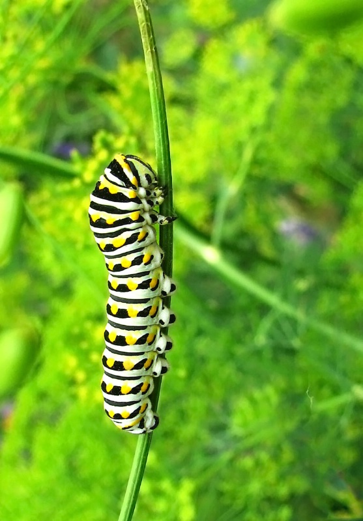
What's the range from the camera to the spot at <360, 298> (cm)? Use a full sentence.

In camera coordinates, the spot at <360, 298> has a depth of 18.1 centimetres.

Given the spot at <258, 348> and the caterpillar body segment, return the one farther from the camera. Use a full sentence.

Comparing the spot at <258, 348> with the caterpillar body segment, the object at greater depth is the spot at <258, 348>.

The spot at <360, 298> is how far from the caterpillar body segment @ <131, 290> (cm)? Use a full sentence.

Going straight from the caterpillar body segment @ <131, 290> to the spot at <360, 298> covers 6.4 centimetres.

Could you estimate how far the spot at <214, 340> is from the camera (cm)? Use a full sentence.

The spot at <214, 340> has a depth from the camera of 18.3 centimetres.

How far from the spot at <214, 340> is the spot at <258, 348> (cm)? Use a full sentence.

The vector from the spot at <258, 348> to the spot at <214, 340> has a length of 0.9 centimetres.

